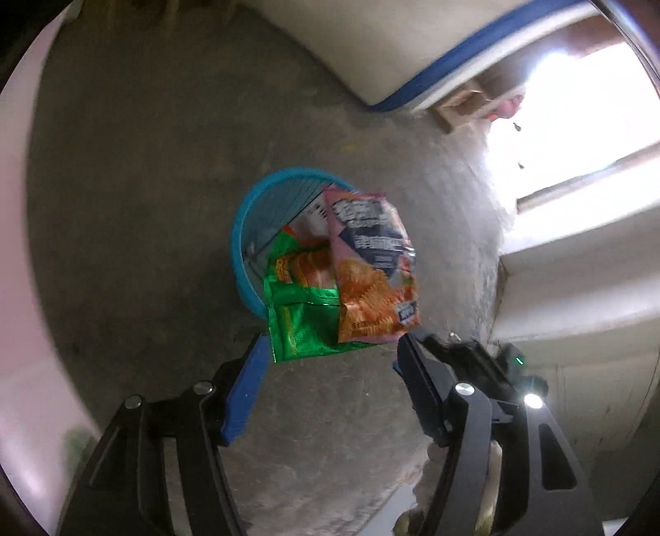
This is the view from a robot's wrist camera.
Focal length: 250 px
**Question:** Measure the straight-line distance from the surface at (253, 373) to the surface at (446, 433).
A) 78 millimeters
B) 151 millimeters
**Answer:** A

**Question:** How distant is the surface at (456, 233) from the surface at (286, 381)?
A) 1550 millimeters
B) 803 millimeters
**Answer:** B

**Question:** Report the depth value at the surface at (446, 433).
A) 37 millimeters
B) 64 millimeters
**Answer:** B

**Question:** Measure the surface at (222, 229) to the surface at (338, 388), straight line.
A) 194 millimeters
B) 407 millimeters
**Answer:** B

